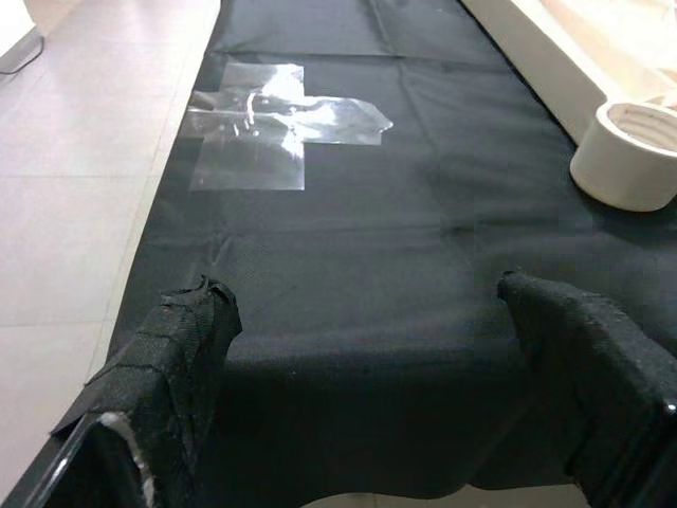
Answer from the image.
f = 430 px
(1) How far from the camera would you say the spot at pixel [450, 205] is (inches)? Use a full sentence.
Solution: Relative to the camera, the spot at pixel [450, 205] sits at a depth of 9.5 inches.
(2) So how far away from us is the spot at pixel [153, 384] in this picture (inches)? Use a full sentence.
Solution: Along the camera's viewing axis, the spot at pixel [153, 384] is 2.5 inches out.
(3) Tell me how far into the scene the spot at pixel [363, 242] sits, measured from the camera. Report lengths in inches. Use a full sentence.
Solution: Relative to the camera, the spot at pixel [363, 242] sits at a depth of 8.5 inches.
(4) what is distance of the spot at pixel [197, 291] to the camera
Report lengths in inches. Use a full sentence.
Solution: The spot at pixel [197, 291] sits 3.6 inches from the camera.
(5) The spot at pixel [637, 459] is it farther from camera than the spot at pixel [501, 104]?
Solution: no
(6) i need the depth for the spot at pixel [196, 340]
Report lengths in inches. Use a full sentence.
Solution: The z-distance from the camera to the spot at pixel [196, 340] is 3.0 inches.
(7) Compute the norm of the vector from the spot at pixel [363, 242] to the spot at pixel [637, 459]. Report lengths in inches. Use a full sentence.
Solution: The segment joining the spot at pixel [363, 242] and the spot at pixel [637, 459] has a length of 6.4 inches.
